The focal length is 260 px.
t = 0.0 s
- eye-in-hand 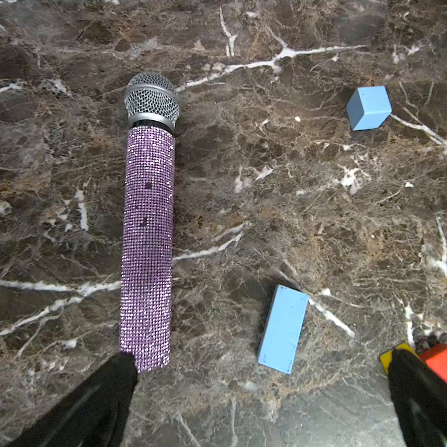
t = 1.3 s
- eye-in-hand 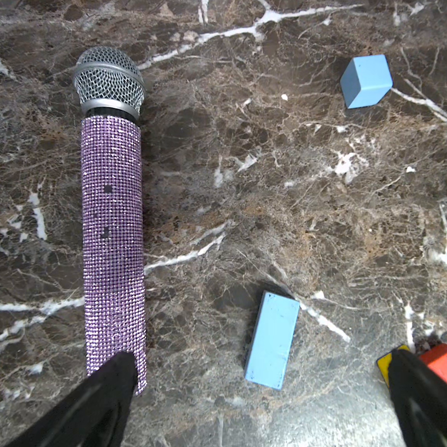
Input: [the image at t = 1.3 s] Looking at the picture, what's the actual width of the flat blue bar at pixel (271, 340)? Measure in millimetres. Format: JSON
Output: {"result_mm": 30}
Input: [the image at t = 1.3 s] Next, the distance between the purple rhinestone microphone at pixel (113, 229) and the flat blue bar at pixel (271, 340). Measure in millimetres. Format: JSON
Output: {"result_mm": 135}
